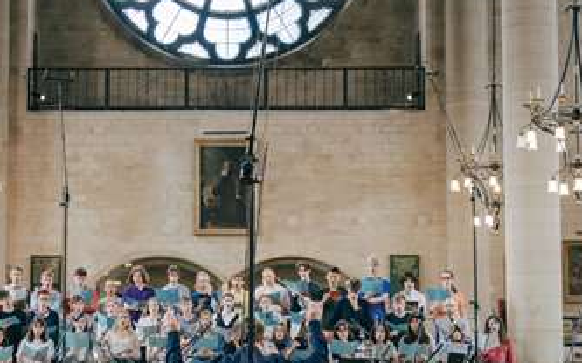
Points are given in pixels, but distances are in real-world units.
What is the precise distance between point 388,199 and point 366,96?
2.64 m

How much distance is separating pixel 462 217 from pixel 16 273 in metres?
9.65

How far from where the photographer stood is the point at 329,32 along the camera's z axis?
25.5 metres

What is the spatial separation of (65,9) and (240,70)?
12.8 feet

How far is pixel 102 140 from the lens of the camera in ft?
77.7

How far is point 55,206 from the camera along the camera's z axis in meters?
23.5

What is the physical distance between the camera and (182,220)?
23.7 m

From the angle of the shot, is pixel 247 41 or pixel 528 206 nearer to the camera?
pixel 528 206

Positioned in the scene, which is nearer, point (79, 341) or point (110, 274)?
point (79, 341)

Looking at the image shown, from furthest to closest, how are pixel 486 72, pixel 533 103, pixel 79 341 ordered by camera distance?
pixel 486 72 → pixel 533 103 → pixel 79 341

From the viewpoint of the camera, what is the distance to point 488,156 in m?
22.5

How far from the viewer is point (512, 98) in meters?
17.5

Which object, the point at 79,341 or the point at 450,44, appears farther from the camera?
the point at 450,44

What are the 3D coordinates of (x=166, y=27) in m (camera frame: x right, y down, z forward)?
(-2.60, -3.24, 25.72)

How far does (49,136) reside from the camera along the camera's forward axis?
23.8 metres

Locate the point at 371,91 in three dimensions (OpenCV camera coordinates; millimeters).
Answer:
(1635, -1836, 25275)

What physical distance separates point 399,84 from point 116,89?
19.1ft

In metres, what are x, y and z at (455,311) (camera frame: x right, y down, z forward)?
(1.90, 1.51, 14.31)

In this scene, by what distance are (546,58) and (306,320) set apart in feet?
21.7

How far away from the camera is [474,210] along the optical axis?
19.0 meters

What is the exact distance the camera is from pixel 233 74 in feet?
83.0

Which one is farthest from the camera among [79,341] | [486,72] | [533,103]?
[486,72]

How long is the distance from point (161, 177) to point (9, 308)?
937 cm
